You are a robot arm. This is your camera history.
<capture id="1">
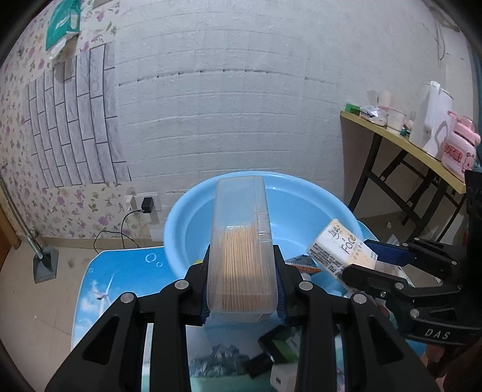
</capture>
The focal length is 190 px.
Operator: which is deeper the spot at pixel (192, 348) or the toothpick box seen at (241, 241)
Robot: The spot at pixel (192, 348)
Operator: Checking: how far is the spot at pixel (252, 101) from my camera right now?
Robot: 23.0 inches
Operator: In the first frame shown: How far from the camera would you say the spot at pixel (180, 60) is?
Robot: 17.8 inches
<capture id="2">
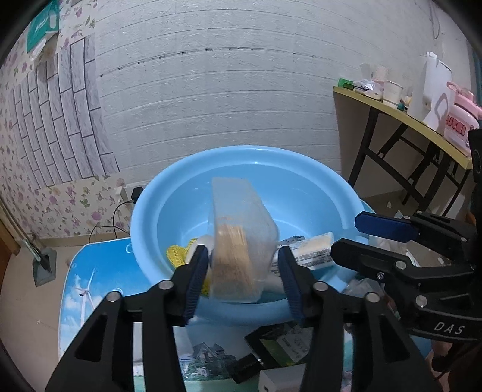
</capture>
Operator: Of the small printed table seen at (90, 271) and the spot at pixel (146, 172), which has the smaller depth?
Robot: The small printed table seen at (90, 271)
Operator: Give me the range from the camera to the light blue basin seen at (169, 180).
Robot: 9.0 inches
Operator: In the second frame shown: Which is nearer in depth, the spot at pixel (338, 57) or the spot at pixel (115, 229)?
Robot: The spot at pixel (338, 57)
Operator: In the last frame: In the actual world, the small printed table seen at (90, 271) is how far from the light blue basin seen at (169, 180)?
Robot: 7.9 inches
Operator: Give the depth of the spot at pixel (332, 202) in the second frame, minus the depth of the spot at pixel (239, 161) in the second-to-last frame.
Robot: -19.8 inches
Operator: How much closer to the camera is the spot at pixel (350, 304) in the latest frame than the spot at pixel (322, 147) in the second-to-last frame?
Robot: 26.4 inches
